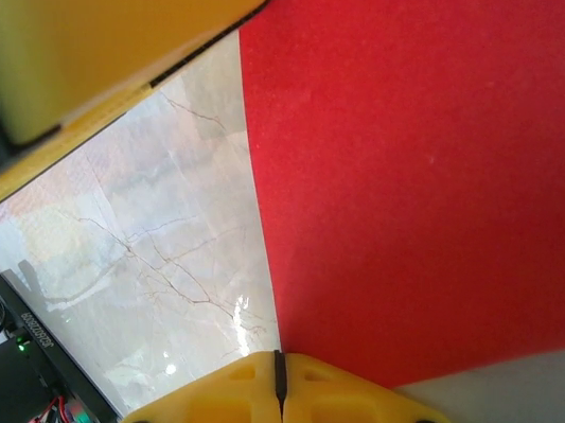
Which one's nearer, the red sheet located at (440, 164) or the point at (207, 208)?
the red sheet located at (440, 164)
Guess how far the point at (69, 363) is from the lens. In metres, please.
0.286 metres
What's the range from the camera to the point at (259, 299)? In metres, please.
0.092 metres
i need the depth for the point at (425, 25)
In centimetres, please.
4.7 centimetres
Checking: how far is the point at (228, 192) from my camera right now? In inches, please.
3.3 inches
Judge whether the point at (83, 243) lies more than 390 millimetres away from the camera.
nope
